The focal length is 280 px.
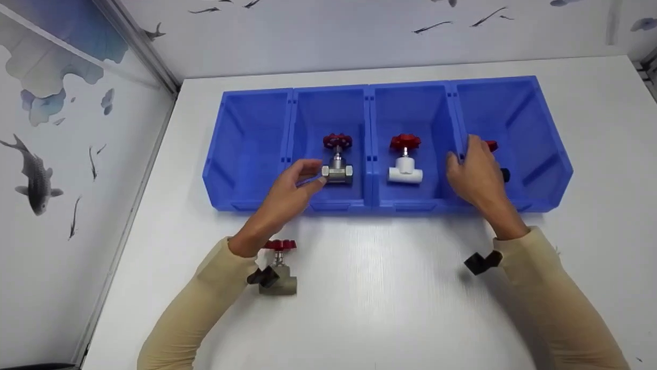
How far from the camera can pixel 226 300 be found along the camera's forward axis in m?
0.389

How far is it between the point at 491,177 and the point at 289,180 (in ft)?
0.978

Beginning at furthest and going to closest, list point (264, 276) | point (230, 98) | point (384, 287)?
1. point (230, 98)
2. point (384, 287)
3. point (264, 276)

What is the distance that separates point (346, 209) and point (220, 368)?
1.112ft

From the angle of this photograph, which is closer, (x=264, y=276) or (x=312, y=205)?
(x=264, y=276)

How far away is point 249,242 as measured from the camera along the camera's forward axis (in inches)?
15.16

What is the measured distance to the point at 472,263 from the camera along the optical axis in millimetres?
449

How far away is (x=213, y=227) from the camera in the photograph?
579mm

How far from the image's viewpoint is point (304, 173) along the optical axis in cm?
49.7

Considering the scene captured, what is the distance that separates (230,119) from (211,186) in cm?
15.9

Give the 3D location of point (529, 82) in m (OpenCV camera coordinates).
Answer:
(0.369, -0.188, 0.534)

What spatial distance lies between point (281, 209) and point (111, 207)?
481 millimetres

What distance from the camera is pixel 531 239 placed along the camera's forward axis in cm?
39.6

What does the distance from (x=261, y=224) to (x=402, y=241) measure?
0.906ft

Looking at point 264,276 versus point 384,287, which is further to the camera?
point 384,287

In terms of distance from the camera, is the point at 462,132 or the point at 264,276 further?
the point at 462,132

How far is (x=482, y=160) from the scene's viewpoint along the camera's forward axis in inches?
17.52

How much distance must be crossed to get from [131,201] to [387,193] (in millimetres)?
605

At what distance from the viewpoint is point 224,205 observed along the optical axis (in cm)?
54.6

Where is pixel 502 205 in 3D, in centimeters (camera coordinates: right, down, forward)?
(24.9, 2.9, 41.7)

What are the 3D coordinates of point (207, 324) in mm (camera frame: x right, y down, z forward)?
(-164, 189, 382)

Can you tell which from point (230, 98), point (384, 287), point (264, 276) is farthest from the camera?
point (230, 98)

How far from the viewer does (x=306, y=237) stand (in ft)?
1.810
